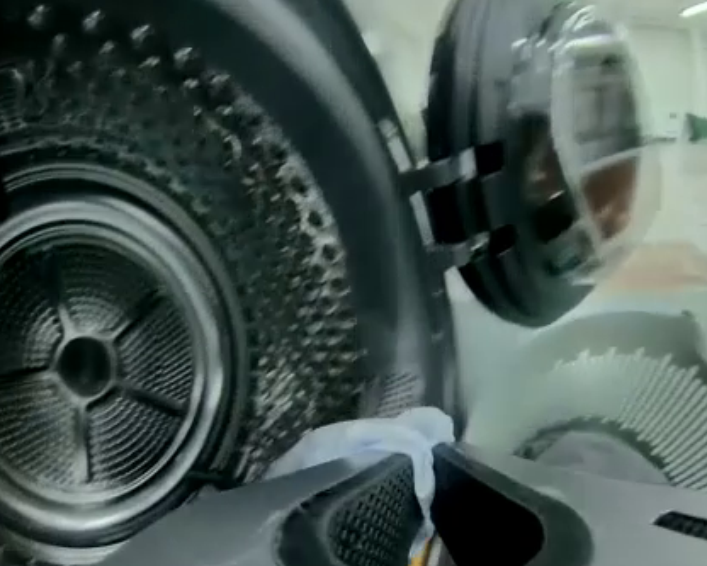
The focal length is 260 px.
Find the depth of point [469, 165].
approx. 176 mm
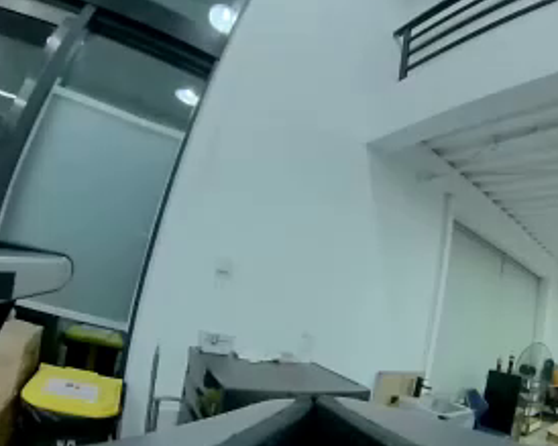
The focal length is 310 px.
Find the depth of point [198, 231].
approx. 1624 mm
